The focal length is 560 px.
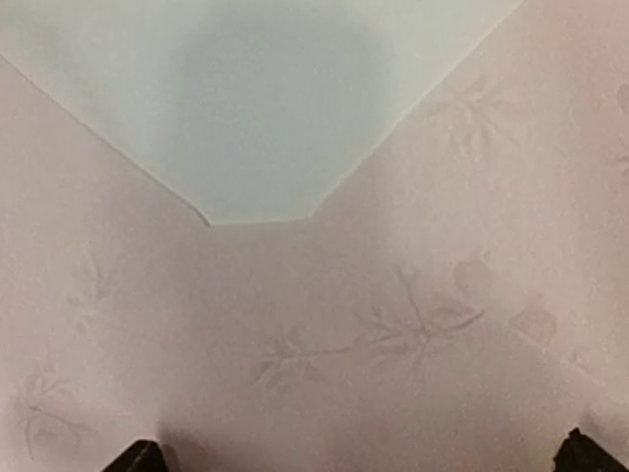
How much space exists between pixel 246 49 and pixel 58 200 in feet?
0.149

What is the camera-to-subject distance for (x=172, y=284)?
97mm

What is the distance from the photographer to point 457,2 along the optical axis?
8.8 centimetres

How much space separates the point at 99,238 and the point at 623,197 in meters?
0.095

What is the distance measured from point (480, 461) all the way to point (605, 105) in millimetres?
69

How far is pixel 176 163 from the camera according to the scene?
0.095 m

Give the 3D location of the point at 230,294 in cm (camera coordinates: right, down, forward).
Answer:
(-1.5, 1.0, 9.6)

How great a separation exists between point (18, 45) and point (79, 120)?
0.073ft

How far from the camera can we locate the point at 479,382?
94mm

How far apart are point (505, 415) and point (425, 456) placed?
1.6 cm

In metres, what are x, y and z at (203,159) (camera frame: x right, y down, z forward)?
(-0.019, -0.013, 0.094)

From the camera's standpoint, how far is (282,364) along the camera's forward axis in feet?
0.317

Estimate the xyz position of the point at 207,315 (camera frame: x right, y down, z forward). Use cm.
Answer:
(-1.9, 1.4, 9.7)

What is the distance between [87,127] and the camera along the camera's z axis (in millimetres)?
96

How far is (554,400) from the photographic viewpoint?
9.3 centimetres

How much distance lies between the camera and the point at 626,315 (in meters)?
0.091

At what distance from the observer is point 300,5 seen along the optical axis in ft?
0.297
